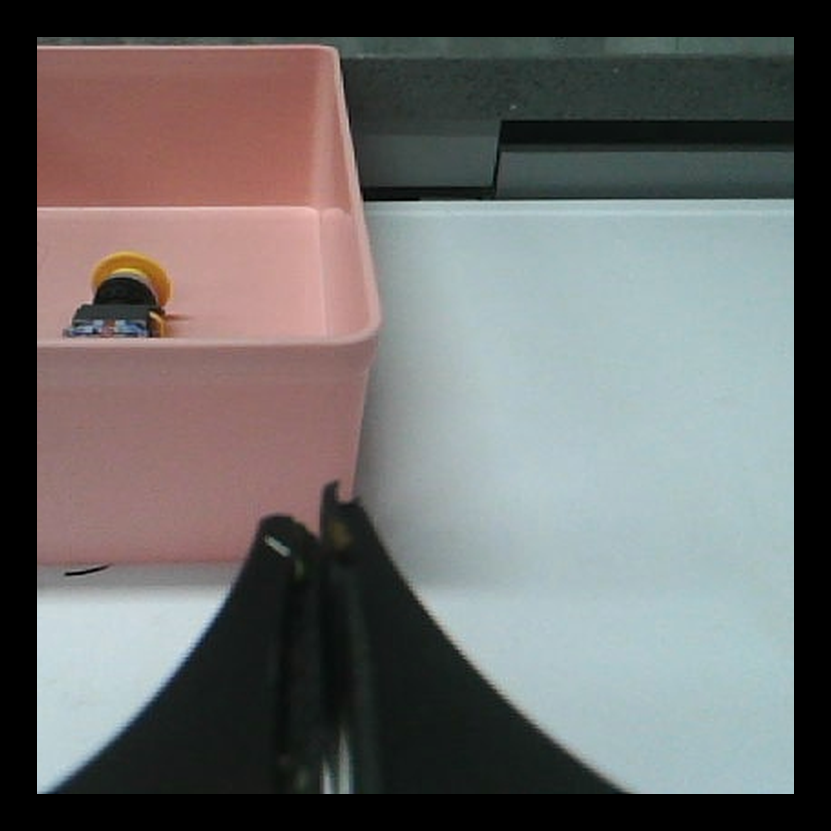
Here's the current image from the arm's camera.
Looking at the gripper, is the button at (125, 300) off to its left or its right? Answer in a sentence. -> In this image, the button at (125, 300) sits on the gripper's left.
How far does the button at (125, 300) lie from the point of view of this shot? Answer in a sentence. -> Relative to the camera, the button at (125, 300) sits at a depth of 42.3 cm.
